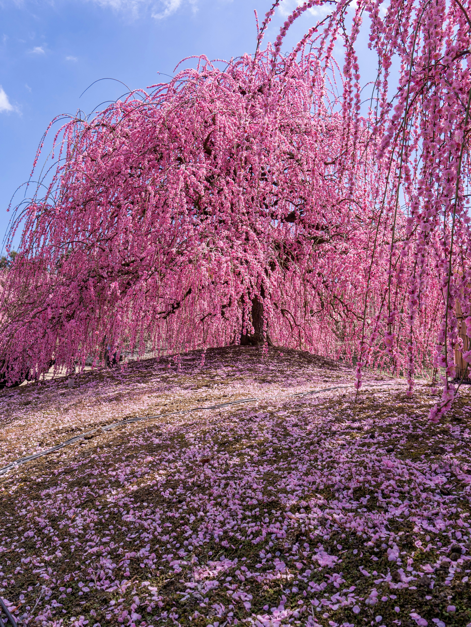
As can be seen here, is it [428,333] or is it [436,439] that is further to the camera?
[428,333]

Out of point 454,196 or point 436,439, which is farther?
point 436,439

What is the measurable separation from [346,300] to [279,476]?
18.8 ft

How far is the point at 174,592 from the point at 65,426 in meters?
3.44

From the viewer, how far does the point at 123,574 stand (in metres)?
2.33

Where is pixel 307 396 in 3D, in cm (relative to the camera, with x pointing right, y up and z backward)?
(92, -105, -531)

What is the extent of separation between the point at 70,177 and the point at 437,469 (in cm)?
691

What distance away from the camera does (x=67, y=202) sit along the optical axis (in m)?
6.95

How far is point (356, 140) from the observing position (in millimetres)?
2580

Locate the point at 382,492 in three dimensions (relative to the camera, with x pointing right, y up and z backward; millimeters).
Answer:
(915, -1113, -2598)

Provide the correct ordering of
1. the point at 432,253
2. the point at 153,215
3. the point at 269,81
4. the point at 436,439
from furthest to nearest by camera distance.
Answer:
the point at 153,215
the point at 432,253
the point at 436,439
the point at 269,81

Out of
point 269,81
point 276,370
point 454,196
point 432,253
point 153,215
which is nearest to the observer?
point 454,196

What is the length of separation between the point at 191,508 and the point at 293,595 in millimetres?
1038

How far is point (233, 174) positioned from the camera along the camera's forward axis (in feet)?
25.1

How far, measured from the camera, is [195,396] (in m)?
5.86

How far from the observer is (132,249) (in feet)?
20.4

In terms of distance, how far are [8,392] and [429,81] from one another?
8588mm

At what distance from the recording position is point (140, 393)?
20.8 feet

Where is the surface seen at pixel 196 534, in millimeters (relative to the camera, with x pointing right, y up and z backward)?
(-237, -1355, -2566)

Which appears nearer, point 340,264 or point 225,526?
point 225,526

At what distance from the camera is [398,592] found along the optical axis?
1824mm

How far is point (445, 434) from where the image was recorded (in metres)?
3.32

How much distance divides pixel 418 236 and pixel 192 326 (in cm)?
529
